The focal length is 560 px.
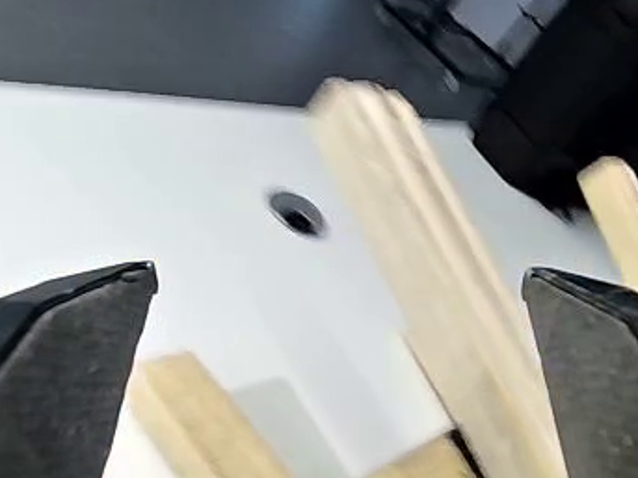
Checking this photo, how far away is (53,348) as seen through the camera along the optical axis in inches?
2.84

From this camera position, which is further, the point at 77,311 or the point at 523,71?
the point at 523,71

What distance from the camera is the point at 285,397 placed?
12.65 inches

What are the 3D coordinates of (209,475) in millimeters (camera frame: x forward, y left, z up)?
(247, 48, -103)

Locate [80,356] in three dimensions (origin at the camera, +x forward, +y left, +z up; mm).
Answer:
(79, 33, -16)

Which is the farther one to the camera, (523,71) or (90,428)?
(523,71)

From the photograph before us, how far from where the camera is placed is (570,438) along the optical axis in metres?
0.082

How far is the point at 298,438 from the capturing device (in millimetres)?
306

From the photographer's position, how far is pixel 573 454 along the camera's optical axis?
3.20 inches

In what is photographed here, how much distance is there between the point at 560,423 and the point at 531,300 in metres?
0.022

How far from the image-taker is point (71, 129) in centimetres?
39.1

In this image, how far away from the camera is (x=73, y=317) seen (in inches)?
3.04

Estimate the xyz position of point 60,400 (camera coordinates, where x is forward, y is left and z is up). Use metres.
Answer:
(0.073, 0.033, -0.021)

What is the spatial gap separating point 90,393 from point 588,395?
0.070 meters

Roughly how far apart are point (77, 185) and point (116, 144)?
58mm

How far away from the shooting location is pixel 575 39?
75.1 cm

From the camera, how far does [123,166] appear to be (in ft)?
1.292

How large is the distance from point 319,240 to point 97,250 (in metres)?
0.180

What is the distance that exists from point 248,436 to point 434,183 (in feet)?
0.556

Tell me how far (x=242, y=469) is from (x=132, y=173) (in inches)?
8.79
